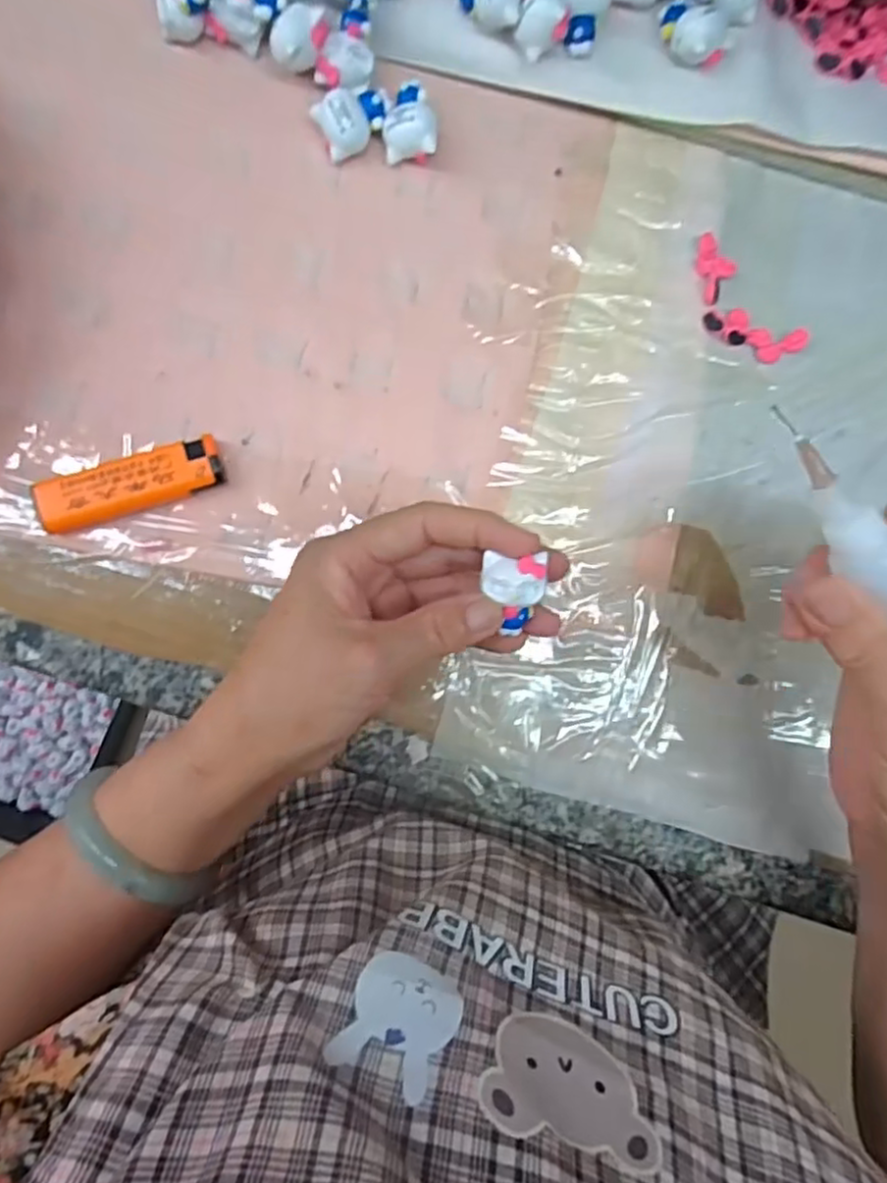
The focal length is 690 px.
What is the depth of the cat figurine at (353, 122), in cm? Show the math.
Edges: (309, 113), (386, 113)
Actual size ≈ 3.6 cm
Apparent size = 386 - 309 = 77 px
Distance = focal length × actual size / apparent size = 690 × 3.6 / 77 = 32.3 cm
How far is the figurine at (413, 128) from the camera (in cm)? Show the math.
Edges: (411, 81), (410, 162)
Actual size ≈ 3.8 cm
Apparent size = √((411 - 410)² + (162 - 81)²) = 81 px
Distance = focal length × actual size / apparent size = 690 × 3.8 / 81 = 32.4 cm
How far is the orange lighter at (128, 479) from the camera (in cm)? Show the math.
Edges: (36, 513), (222, 458)
Actual size ≈ 8.7 cm
Apparent size = √((222 - 36)² + (513 - 458)²) = 194 px
Distance = focal length × actual size / apparent size = 690 × 8.7 / 194 = 30.9 cm
